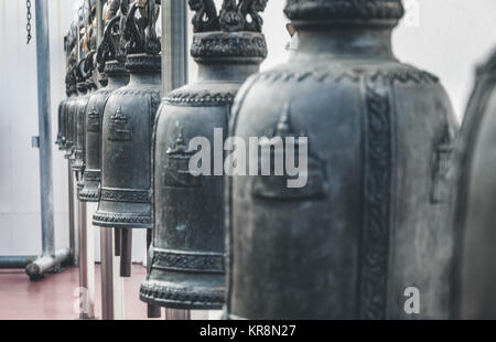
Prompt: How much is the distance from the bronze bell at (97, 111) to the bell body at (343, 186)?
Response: around 197 cm

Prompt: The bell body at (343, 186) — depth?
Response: around 254 cm

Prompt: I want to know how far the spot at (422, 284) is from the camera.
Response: around 263 cm

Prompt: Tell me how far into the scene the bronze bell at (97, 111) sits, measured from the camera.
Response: around 441 cm

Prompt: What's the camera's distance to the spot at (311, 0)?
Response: around 265 cm

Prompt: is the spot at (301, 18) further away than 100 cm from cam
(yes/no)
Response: yes

